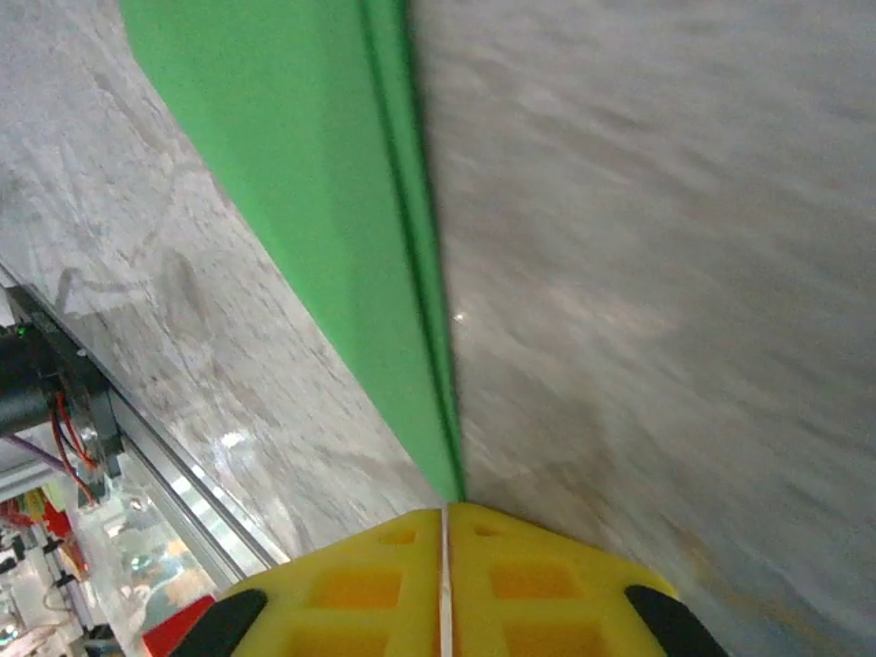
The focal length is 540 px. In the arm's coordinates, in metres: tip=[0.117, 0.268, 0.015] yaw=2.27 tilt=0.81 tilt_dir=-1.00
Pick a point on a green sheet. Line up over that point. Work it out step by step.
Green sheet: pixel (290, 95)
Where the gripper would land: (456, 523)
Error right in the image ≈ -0.036 m
Error up in the image ≈ 0.072 m
Image right, in the arm's axes = (cos(yaw), sin(yaw)) = (cos(2.27), sin(2.27)) = (-0.644, 0.765)
Image up, in the arm's axes = (-sin(yaw), cos(yaw)) = (-0.765, -0.644)
Move = error right × image right + error up × image up = -0.036 × (-0.644, 0.765) + 0.072 × (-0.765, -0.644) = (-0.032, -0.074) m
Goal = tip + move = (0.117, 0.268) + (-0.032, -0.074) = (0.085, 0.194) m
Distance to move = √((-0.032)² + (-0.074)²) = 0.081 m
Already lined up (within 0.02 m)? 0.081 ≥ 0.02, so no
